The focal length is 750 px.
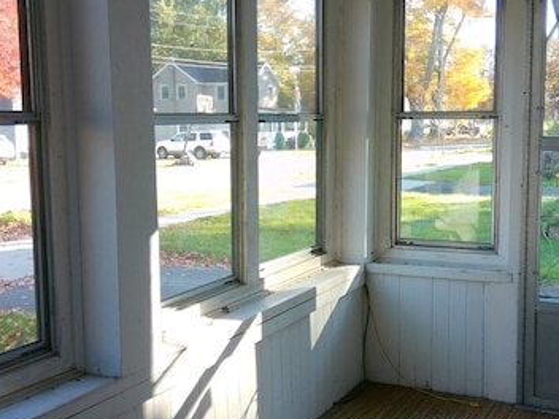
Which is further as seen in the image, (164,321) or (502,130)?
(502,130)

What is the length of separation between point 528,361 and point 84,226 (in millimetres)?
2442

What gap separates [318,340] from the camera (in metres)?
3.68

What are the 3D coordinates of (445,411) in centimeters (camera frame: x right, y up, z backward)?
(86, -104, -376)

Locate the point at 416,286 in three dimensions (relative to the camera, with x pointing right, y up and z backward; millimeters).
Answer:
(749, -420, -4003)

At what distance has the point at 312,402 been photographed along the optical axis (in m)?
3.64

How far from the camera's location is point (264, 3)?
341 cm

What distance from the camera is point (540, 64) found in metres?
3.60

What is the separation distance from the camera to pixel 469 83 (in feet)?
12.8

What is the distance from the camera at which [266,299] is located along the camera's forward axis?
3.30 m

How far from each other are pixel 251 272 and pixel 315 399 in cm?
80

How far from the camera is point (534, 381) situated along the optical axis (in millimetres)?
3756

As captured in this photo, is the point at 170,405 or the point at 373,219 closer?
the point at 170,405

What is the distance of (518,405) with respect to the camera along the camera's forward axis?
3782mm

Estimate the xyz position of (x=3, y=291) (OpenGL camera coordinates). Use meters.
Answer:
(-0.79, -0.24, -2.24)

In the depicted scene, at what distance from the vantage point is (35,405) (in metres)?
2.17

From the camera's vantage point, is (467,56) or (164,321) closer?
(164,321)

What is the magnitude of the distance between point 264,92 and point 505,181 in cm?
134

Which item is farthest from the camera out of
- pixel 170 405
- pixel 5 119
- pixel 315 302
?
pixel 315 302

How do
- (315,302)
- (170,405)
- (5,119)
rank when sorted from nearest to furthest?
(5,119)
(170,405)
(315,302)

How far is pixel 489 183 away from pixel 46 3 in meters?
2.45

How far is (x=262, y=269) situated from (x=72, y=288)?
122 centimetres

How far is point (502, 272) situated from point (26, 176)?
8.10 feet
